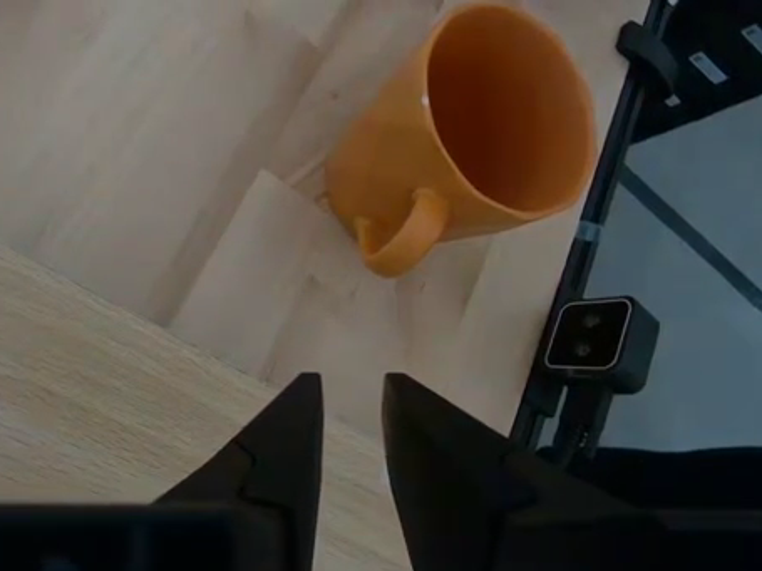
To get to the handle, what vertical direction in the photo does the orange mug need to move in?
down
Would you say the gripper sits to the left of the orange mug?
Yes.
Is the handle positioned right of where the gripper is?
Yes.
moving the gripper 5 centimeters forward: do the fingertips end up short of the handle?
Yes.
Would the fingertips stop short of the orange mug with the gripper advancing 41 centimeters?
No.
